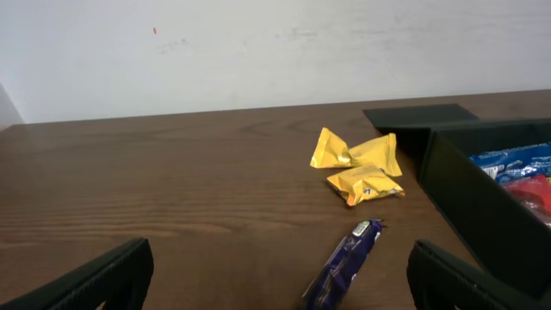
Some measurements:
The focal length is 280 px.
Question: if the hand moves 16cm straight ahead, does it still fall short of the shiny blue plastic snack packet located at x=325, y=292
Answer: Nope.

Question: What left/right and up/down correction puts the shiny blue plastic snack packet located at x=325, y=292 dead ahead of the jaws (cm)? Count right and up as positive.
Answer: (+4.0, -12.9)

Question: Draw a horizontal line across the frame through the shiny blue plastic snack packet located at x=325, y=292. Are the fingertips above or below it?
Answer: Above.

